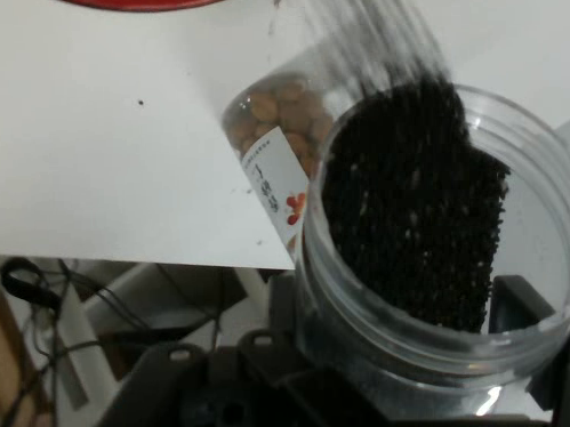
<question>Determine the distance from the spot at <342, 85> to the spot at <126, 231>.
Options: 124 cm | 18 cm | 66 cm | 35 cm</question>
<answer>18 cm</answer>
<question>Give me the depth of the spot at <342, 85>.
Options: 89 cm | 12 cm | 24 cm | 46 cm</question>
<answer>46 cm</answer>
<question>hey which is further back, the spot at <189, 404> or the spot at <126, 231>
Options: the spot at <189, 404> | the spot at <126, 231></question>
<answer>the spot at <126, 231></answer>
